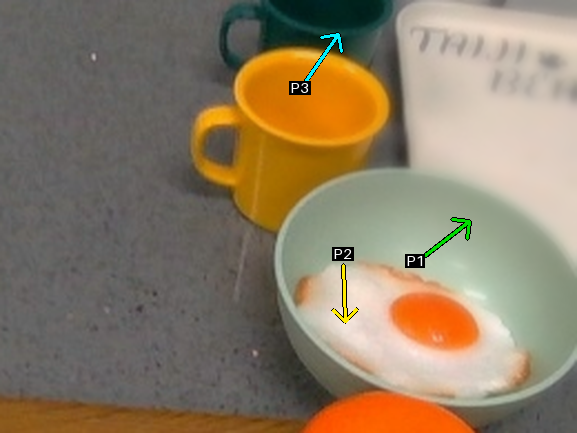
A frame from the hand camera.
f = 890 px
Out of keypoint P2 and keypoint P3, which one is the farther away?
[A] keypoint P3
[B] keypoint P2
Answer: A
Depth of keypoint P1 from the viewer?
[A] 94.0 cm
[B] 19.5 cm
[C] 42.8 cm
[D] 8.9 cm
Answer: C
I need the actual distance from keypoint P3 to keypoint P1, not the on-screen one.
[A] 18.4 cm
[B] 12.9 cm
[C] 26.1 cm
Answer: B
